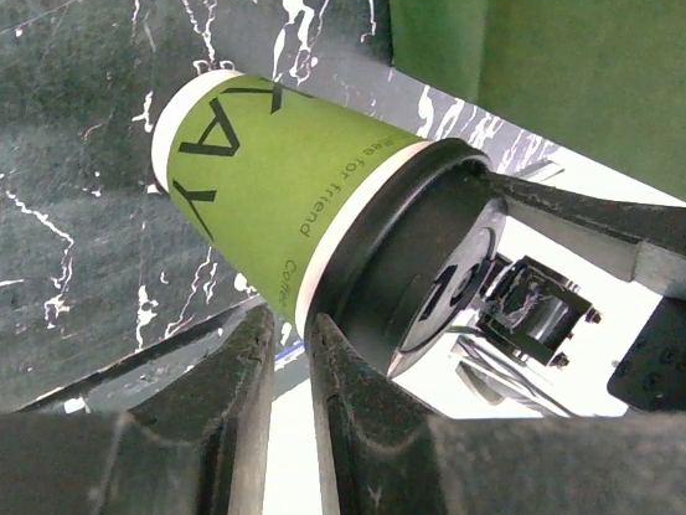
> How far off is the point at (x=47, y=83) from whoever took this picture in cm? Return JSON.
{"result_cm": 16}
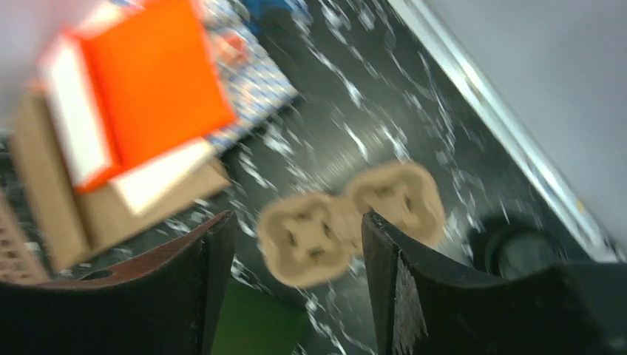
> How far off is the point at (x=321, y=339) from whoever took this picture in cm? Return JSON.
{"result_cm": 45}
